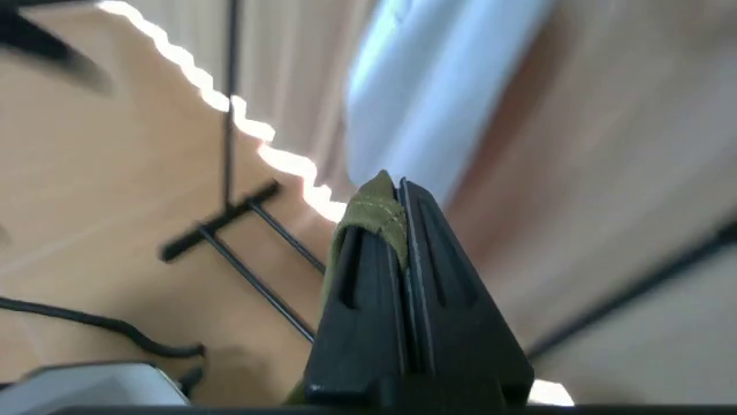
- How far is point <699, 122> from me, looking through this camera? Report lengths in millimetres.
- About 441 millimetres.
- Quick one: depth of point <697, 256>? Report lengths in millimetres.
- The depth is 505 millimetres.
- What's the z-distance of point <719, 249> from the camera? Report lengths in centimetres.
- Depth: 48.6 centimetres.
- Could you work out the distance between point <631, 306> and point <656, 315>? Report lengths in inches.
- The distance is about 1.3 inches.
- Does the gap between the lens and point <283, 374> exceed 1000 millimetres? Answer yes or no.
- No.
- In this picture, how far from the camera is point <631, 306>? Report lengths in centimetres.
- Approximately 59.8 centimetres.
